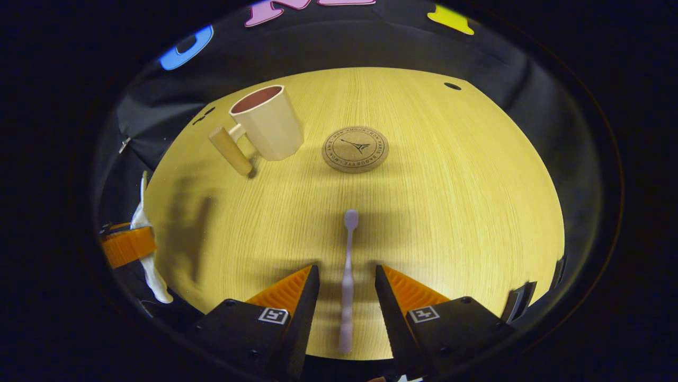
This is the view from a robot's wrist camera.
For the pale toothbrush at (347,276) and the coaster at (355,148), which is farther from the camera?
My answer is the coaster.
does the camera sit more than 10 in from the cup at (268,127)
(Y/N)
N
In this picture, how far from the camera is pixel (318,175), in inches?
Pixel (318,175) sits about 8.7 in away.
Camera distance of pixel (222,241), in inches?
That's 7.7 in.
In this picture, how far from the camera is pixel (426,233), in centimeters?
Looks like 16.0 cm.
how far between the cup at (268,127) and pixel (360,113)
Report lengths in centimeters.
My estimate is 17.9 cm.
